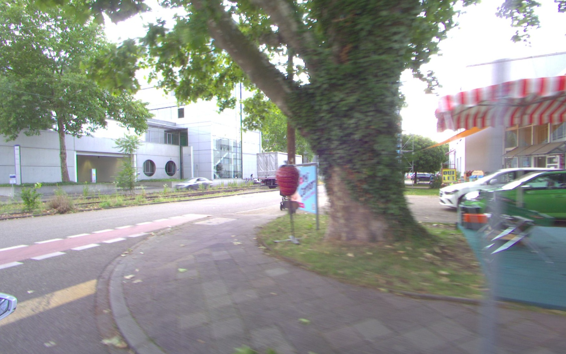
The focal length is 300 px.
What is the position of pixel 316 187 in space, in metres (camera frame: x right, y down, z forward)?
(0.81, 0.24, 7.14)

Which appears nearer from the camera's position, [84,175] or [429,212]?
[429,212]

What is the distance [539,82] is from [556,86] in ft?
0.59

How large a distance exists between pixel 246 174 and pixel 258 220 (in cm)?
4715

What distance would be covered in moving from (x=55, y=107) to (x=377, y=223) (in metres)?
32.0

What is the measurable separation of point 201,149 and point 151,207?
3388 cm

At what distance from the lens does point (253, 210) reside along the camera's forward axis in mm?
12795

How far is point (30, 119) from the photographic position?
24104 mm

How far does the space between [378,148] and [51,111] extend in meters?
28.7

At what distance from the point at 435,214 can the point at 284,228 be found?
5.97 metres

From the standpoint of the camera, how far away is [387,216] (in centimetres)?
485

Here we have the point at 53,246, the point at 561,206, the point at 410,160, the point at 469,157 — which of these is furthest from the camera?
the point at 469,157

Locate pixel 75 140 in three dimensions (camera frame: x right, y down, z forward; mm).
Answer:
(-24329, -4131, 35553)

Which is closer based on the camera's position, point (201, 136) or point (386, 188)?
point (386, 188)

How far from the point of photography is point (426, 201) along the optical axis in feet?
50.6

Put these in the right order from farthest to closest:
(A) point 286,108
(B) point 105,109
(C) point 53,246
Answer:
(B) point 105,109 > (C) point 53,246 > (A) point 286,108

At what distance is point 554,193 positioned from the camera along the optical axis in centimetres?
782

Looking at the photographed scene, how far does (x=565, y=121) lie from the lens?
19.5 feet

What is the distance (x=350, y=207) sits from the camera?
497cm

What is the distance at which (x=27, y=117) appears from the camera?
2485cm

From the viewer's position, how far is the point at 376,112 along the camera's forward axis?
436cm

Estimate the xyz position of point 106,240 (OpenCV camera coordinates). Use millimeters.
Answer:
(-4184, 1443, 7146)

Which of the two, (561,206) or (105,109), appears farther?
(105,109)
